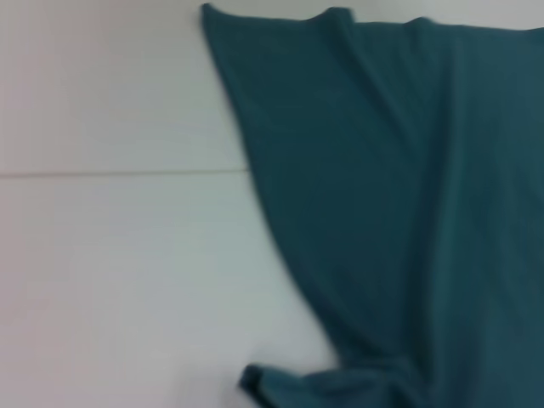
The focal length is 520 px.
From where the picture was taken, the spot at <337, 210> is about 40 centimeters away.
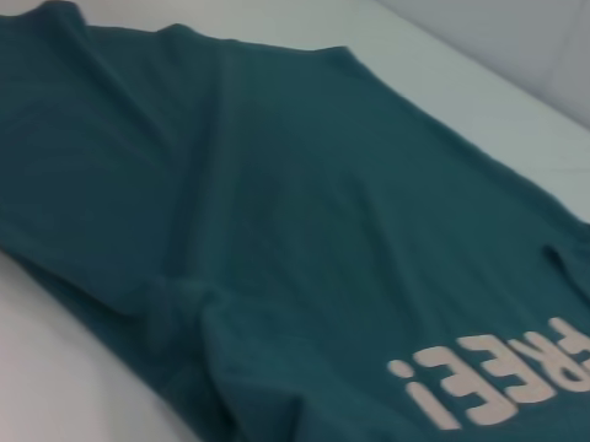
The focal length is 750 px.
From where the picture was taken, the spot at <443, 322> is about 43 centimeters away.
